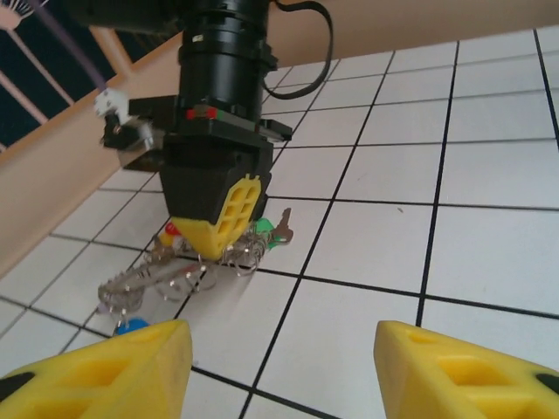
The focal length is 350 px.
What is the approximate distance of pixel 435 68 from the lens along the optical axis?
510 mm

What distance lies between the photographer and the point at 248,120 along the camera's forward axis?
0.210m

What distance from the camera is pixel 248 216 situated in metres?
0.248

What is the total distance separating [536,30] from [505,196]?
370mm

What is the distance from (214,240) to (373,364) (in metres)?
0.135

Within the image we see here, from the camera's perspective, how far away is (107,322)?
13.05 inches

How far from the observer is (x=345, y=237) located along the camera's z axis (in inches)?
12.57

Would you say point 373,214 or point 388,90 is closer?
point 373,214

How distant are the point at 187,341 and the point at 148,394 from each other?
0.084ft

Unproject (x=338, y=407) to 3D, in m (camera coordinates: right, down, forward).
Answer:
(0.038, 0.124, 0.217)

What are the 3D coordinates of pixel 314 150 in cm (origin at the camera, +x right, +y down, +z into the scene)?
(4.7, -7.8, 44.5)

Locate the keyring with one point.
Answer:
(166, 275)

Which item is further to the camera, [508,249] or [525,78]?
[525,78]

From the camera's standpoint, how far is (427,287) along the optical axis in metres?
0.259

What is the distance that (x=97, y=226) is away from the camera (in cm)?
46.9

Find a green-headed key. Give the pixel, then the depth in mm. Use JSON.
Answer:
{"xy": [272, 231], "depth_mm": 353}

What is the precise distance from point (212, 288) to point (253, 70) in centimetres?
19.8

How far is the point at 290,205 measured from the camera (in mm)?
377
